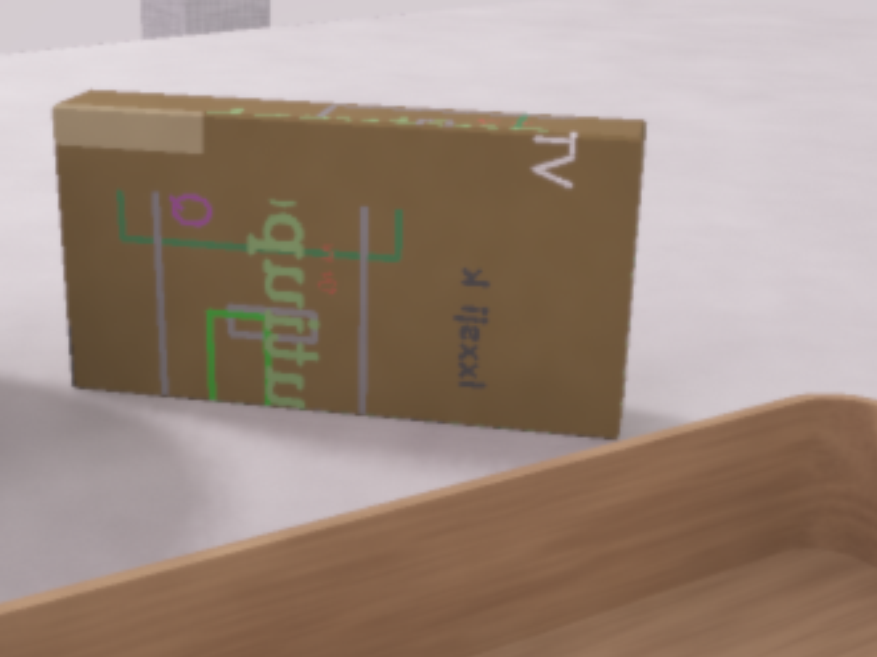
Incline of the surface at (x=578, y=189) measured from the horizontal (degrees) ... 90
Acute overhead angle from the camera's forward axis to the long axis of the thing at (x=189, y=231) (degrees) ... 80
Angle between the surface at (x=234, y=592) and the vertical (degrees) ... 0
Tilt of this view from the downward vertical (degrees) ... 71
